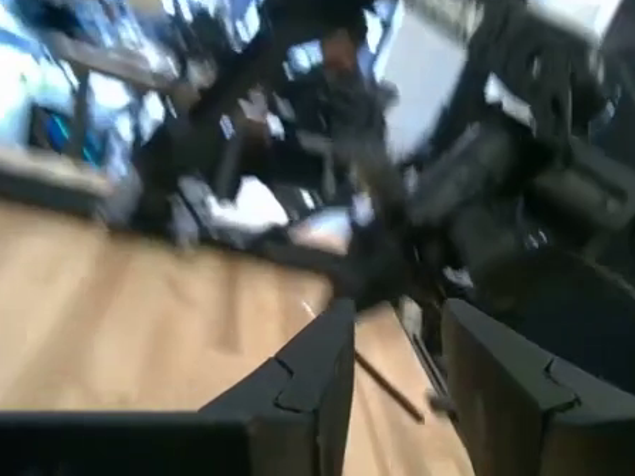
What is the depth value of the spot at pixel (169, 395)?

41.0 centimeters

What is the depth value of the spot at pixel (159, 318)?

50.2 centimeters

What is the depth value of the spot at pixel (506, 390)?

6.8 centimeters

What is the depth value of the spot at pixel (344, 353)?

7.9 centimeters

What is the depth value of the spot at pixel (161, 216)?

64.7 centimeters

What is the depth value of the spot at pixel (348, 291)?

32.1 centimeters

